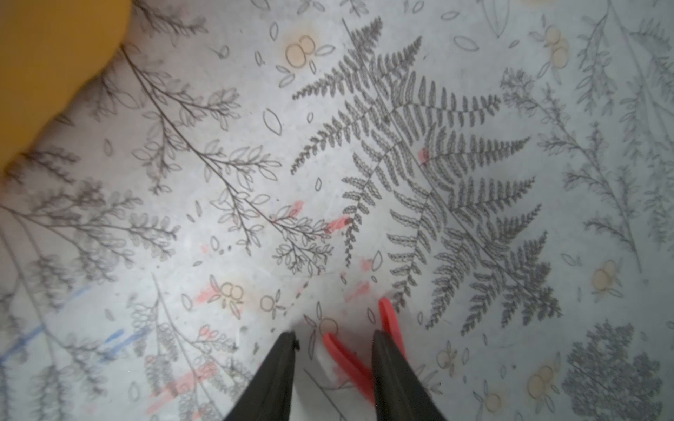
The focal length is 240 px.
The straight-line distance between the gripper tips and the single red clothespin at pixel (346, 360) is 10 millimetres.
